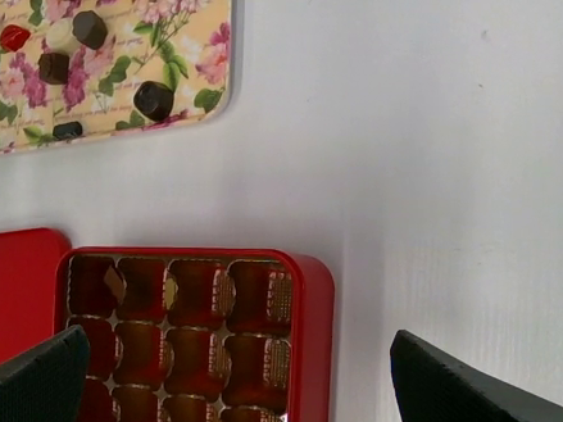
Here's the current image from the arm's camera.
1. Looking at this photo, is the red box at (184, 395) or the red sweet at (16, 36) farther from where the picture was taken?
red sweet
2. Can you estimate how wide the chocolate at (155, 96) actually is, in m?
0.027
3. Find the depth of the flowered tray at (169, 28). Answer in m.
0.375
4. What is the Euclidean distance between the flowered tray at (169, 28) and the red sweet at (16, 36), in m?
0.171
